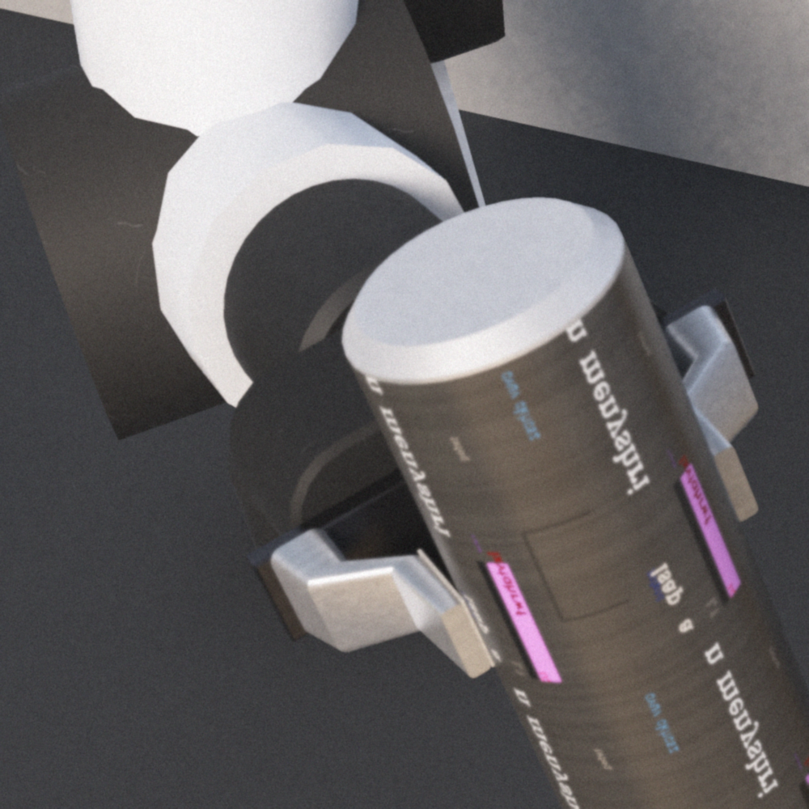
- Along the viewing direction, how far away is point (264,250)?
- 0.635 meters
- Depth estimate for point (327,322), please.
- 0.601 meters
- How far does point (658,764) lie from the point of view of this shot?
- 0.521 meters
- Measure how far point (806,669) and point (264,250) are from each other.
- 0.218 meters
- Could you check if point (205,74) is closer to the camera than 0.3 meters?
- No
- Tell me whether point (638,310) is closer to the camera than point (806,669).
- Yes
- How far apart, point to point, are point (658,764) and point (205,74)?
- 0.229 meters
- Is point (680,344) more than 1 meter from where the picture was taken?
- No
